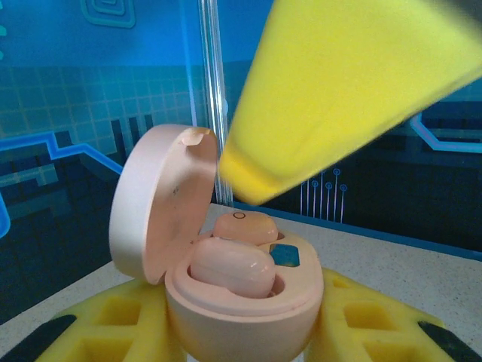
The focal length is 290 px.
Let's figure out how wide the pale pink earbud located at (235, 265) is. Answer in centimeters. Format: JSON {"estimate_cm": 1.1}
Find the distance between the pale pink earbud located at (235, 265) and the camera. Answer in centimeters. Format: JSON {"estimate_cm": 6.8}
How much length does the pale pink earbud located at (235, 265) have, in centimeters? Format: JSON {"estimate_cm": 2.1}
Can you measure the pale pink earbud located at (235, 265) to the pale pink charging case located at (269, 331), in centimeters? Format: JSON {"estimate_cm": 1.6}
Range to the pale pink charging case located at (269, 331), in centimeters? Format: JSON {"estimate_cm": 6.2}
